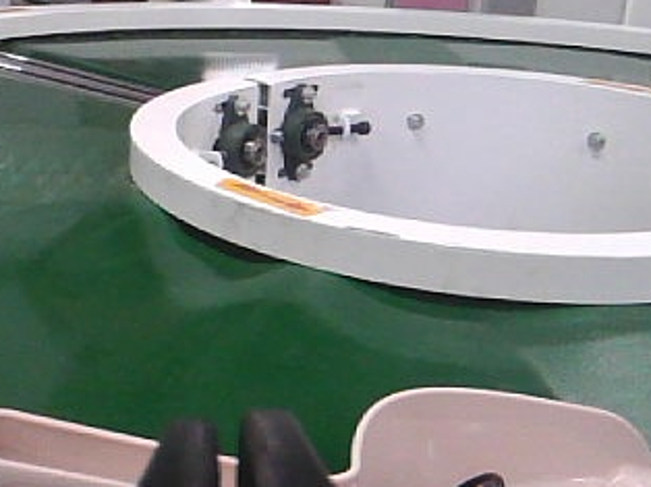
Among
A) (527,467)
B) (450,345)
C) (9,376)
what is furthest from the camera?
(450,345)

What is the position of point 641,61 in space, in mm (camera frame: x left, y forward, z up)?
(-470, 1590, 275)

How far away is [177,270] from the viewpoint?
652 mm

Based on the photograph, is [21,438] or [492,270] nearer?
[21,438]

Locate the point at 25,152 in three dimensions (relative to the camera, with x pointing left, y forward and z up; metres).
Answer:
(0.263, 0.875, 0.080)

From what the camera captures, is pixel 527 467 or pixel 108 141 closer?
pixel 527 467

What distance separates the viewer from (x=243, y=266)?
0.66 metres

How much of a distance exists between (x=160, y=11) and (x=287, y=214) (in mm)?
1000

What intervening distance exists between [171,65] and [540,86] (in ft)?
1.54

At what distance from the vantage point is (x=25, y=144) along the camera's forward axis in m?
0.91

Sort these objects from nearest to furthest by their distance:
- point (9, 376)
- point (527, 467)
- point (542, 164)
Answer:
point (527, 467), point (9, 376), point (542, 164)

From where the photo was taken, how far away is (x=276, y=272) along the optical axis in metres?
0.66

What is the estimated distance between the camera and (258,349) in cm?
55.6

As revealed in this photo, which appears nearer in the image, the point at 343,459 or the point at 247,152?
the point at 343,459

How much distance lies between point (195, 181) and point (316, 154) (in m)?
0.42

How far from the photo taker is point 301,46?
1529 mm

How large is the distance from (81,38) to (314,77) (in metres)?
0.51

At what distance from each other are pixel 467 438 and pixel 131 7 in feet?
4.11

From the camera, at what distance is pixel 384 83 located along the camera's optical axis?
1167mm

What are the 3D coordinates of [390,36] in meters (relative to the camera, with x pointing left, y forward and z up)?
(-0.105, 1.692, 0.341)

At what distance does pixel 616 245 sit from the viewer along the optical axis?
0.65m

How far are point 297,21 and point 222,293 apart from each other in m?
1.12

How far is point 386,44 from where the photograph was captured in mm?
1601
